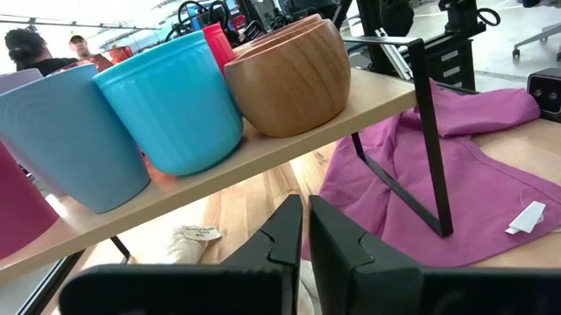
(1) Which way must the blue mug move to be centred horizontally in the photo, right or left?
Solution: right
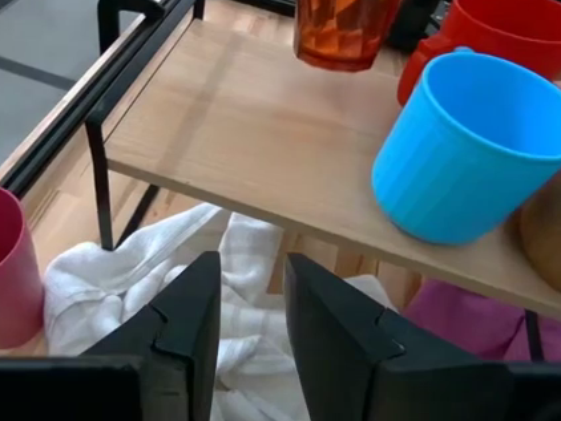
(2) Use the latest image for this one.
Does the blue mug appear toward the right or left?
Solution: right
